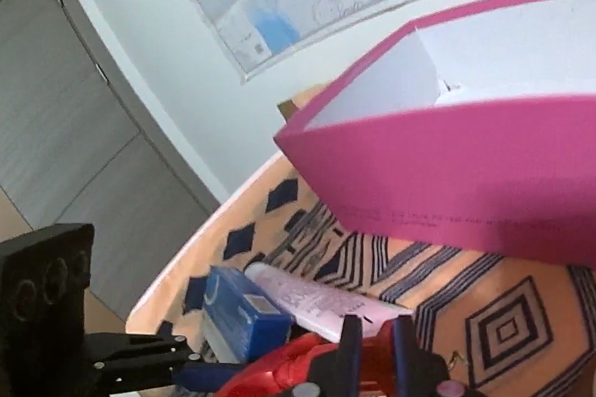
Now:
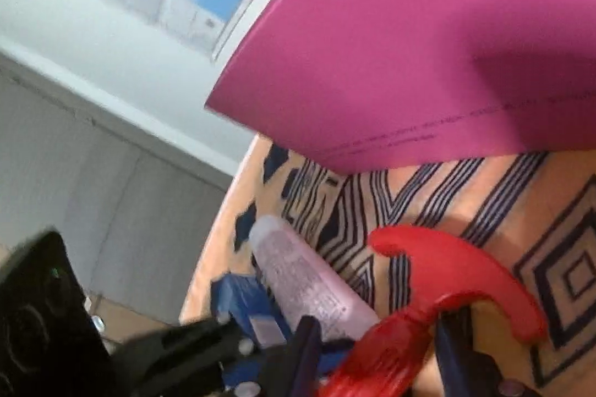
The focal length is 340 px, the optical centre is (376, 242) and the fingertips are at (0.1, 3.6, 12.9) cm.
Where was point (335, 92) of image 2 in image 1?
[385, 176]
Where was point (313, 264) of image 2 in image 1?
[312, 288]
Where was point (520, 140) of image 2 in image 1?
[490, 244]
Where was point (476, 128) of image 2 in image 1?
[464, 230]
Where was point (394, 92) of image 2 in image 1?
[423, 191]
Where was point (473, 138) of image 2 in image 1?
[459, 235]
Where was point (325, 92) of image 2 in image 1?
[378, 174]
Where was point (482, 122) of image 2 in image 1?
[470, 227]
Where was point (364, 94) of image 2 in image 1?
[403, 185]
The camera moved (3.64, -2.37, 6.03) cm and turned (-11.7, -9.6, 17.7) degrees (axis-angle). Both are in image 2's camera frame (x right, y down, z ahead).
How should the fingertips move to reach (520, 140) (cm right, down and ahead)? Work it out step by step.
Match in image 1: (490, 244)
Lens distortion: too large to triangulate
Depth by eye ≈ 11.8 cm
Right of the camera ≈ 5.5 cm
Down from the camera ≈ -3.9 cm
From the fingertips = (right, down, depth) − fingertips = (5.5, -3.9, 11.8) − (0.1, 3.6, 12.9) = (5.4, -7.5, -1.1) cm
Between the fingers? no
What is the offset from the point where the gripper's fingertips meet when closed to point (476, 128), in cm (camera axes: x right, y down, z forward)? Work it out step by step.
Match in image 1: (464, 230)
Lens distortion: small
Without the rotation = (464, 230) rotated by (11.7, 9.6, -17.7) degrees = (512, 118)
Disparity in x = 512 − 476 = 36 px
Pixels from centre = 512 − 376 = 136 px
Depth = (focal length × move right − pixels from centre × move ahead) / disparity = (340 × 3.64 − 136 × 6.03) / 36 = (1237.6 − 820.08) / 36 = 417.52 / 36 = 11.6 cm
Right of the camera ≈ 3.7 cm
Down from the camera ≈ -4.2 cm
From the fingertips = (right, down, depth) − fingertips = (3.7, -4.2, 11.6) − (0.1, 3.6, 12.9) = (3.6, -7.8, -1.3) cm
Between the fingers? no
